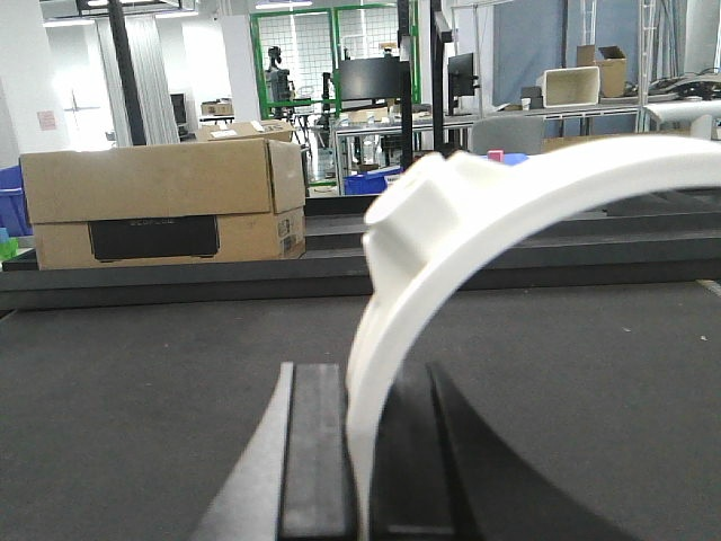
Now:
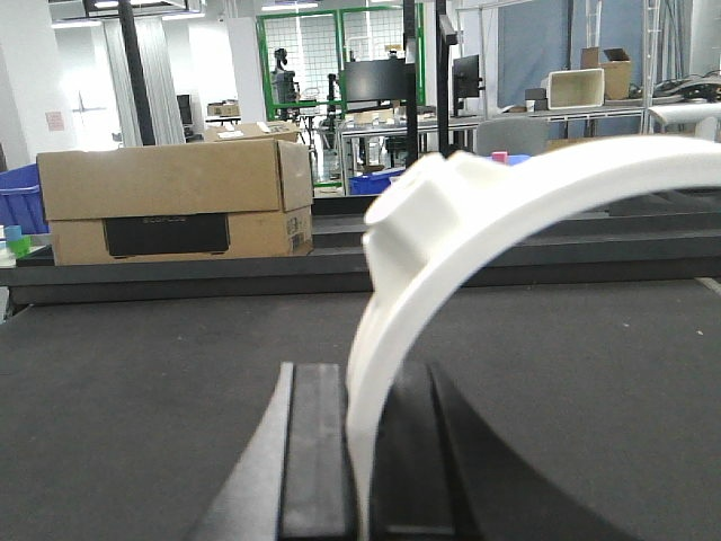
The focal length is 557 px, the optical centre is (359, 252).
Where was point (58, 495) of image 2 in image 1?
[34, 515]
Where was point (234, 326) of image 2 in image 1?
[223, 332]
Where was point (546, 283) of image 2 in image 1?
[544, 286]
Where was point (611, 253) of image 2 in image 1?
[610, 255]
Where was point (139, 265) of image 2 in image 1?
[125, 269]
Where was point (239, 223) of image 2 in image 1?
[229, 226]
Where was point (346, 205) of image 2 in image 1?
[340, 205]
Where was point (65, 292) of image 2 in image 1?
[50, 297]
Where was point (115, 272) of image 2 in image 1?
[100, 276]
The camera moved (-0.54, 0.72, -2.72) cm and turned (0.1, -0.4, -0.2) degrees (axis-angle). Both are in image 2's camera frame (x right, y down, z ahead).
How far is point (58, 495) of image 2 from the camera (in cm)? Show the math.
Match in image 1: (34, 515)
Lens distortion: small
Corrected for the turn = (34, 515) rotated by (-0.1, 0.4, 0.2) degrees = (38, 514)
Shift in x = 38 - 58 = -20 px
Pixels from centre = 38 - 359 = -321 px
Depth = (focal length * move right - pixels from centre * move ahead) / shift = (557 * (-0.54) - (-321) * (-2.72)) / (-20) = (-300.78 - 873.12) / (-20) = -1173.9 / (-20) = 58.7 cm
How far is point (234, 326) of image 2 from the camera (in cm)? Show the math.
Match in image 1: (223, 332)
Lens distortion: small
Corrected for the turn = (223, 332) rotated by (-0.1, 0.4, 0.2) degrees = (227, 332)
Shift in x = 227 - 234 = -7 px, too small to triangulate
Estimated depth ~ 93.3 cm
